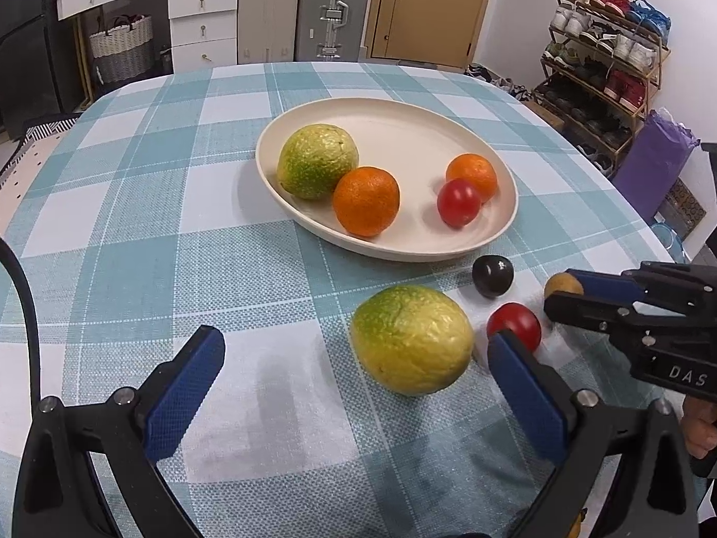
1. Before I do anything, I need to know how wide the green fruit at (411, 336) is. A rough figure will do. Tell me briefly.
I'd put it at 5 centimetres.
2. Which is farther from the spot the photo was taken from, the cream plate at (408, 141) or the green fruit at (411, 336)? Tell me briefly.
The cream plate is the more distant one.
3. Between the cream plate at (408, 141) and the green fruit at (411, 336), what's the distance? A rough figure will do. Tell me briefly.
approx 21 centimetres
